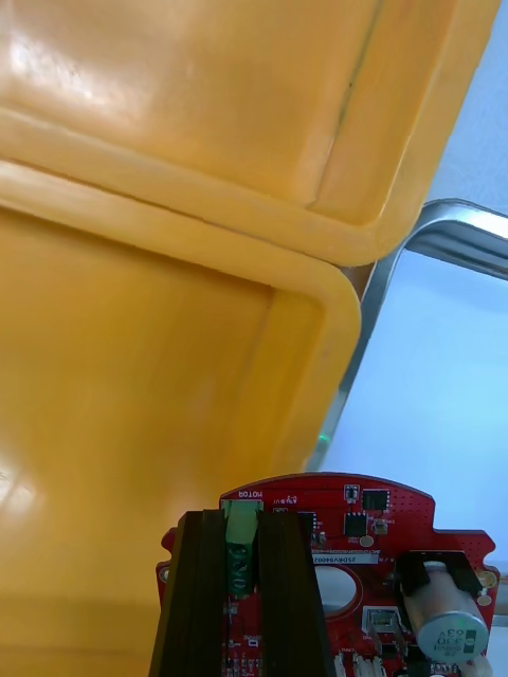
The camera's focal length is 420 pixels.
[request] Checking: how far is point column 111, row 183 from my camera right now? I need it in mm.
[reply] 137 mm
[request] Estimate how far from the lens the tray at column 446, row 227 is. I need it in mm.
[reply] 208 mm
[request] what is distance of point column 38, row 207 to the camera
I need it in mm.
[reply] 136 mm
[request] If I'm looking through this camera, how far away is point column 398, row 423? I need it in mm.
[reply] 263 mm
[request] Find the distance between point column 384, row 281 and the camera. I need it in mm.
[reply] 206 mm
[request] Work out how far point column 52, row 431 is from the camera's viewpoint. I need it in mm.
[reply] 223 mm
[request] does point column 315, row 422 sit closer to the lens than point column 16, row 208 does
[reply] no
